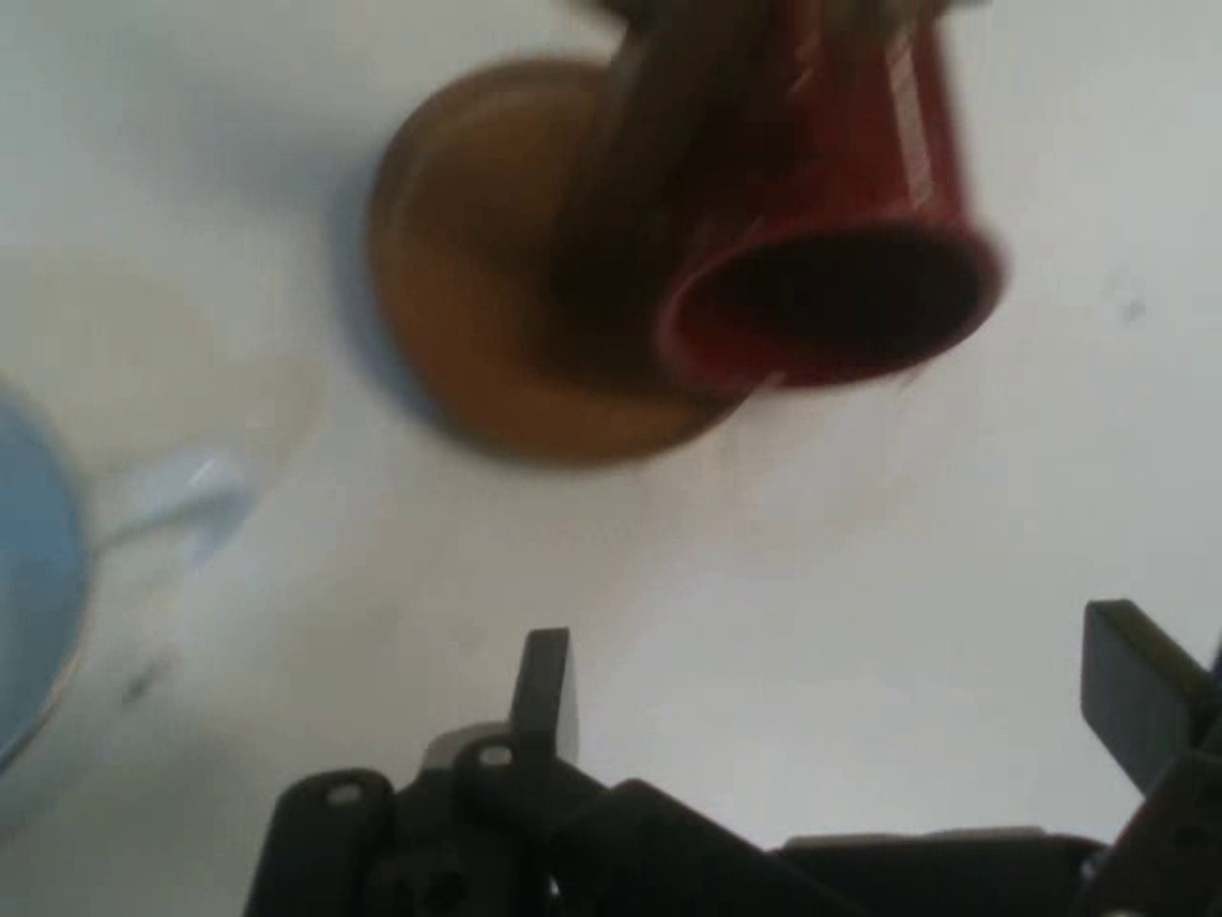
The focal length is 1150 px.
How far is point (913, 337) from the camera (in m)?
0.364
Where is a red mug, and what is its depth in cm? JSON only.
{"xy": [837, 266], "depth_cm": 38.4}
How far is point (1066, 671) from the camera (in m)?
0.412
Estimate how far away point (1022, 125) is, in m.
0.480
